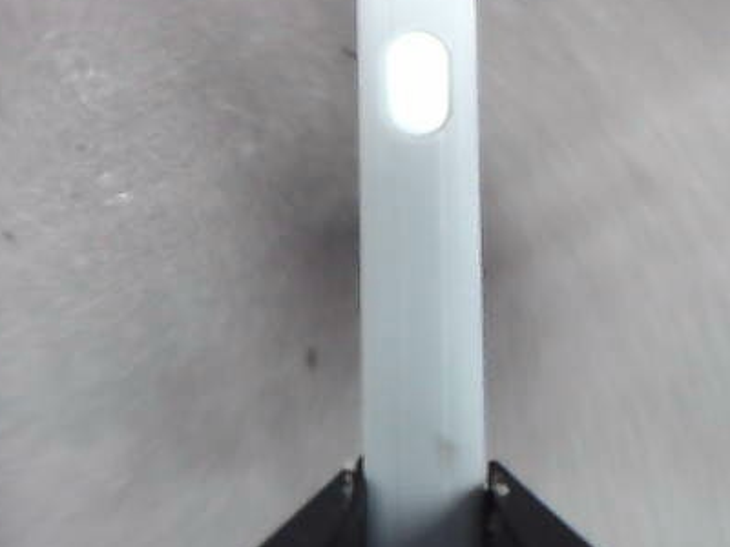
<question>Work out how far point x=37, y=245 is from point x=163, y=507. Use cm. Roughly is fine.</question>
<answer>About 11 cm</answer>
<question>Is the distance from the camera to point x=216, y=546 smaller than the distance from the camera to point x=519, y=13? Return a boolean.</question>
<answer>True</answer>
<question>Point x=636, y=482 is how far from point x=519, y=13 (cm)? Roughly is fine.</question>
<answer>About 19 cm</answer>
